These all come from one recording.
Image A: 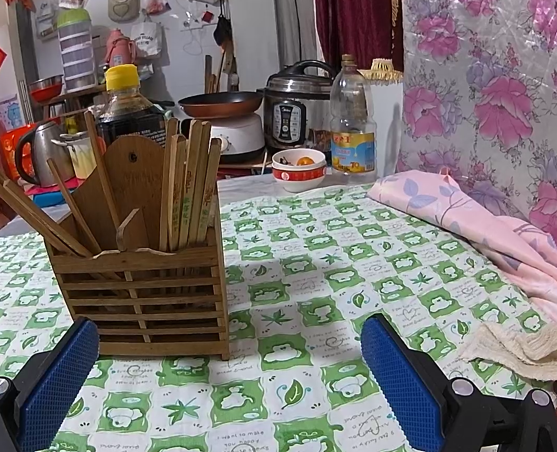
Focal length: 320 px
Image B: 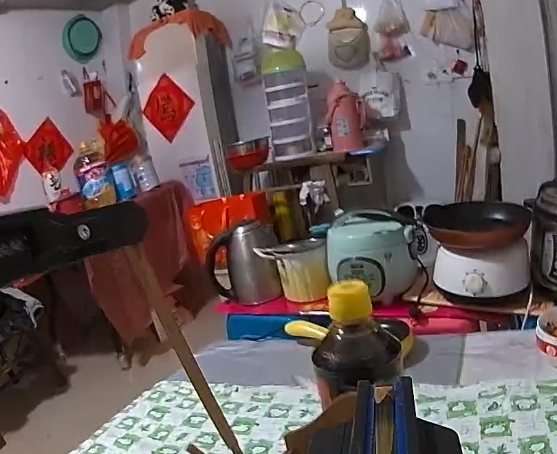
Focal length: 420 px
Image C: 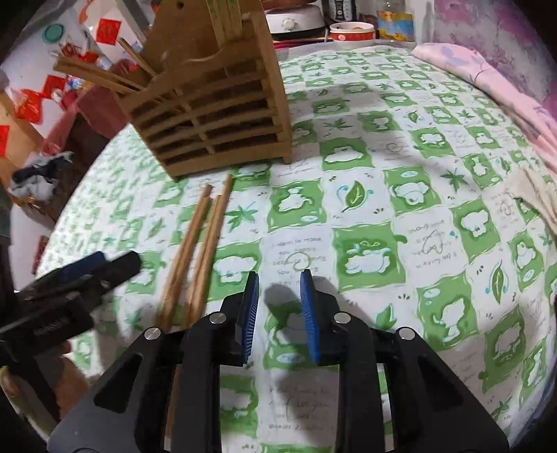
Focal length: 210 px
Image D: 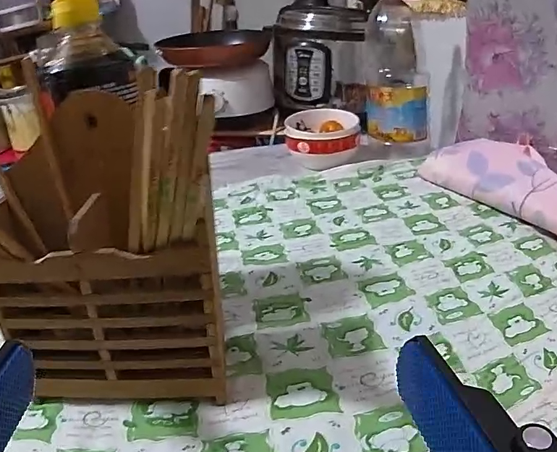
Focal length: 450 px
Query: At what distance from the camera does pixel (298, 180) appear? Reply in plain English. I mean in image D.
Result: Pixel (298, 180) sits 615 mm from the camera.
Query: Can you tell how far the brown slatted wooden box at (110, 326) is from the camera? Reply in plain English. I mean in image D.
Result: Seen from the camera, the brown slatted wooden box at (110, 326) lies at a depth of 241 mm.
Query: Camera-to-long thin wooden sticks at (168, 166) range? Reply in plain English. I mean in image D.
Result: The distance from the camera to the long thin wooden sticks at (168, 166) is 182 mm.
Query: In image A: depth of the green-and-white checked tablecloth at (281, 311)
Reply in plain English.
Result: The green-and-white checked tablecloth at (281, 311) has a depth from the camera of 330 mm.
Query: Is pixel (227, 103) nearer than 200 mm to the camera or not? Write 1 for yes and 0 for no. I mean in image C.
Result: 1
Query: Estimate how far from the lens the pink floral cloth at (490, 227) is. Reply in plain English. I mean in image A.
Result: Relative to the camera, the pink floral cloth at (490, 227) sits at a depth of 397 mm.
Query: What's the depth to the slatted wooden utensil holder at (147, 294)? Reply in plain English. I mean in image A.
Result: The camera sees the slatted wooden utensil holder at (147, 294) at a depth of 240 mm.
